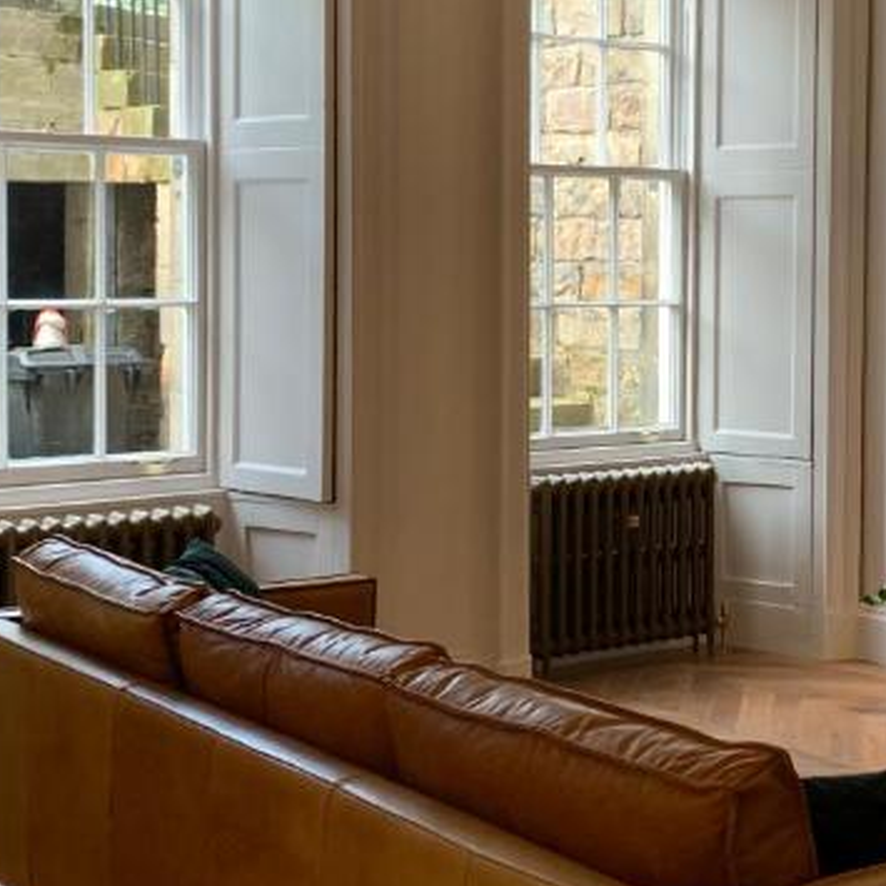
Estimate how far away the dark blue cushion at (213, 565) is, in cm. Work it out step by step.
Edges: (171, 559), (262, 590)
Real span ≈ 18.9 cm
Apparent span = sqrt((262 - 171)^2 + (590 - 559)^2) = 96 px
Focal length ≈ 2040 px
Distance from the camera = focal length * real span / apparent span = 2040 * 18.9 / 96 = 401.6 cm
